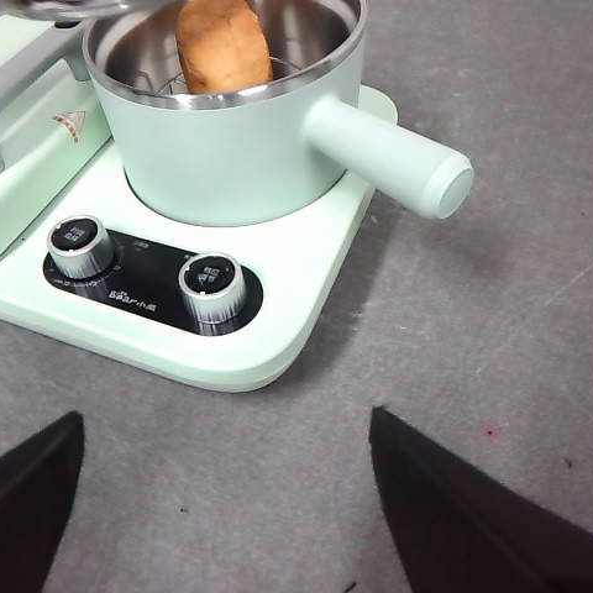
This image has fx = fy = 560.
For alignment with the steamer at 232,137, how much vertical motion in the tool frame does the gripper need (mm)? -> up 44
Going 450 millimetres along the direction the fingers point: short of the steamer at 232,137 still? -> Nope.
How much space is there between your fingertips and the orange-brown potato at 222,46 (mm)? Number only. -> 251
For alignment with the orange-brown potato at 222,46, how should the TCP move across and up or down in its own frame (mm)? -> left 1, up 88
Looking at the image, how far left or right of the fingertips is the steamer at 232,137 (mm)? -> right 4
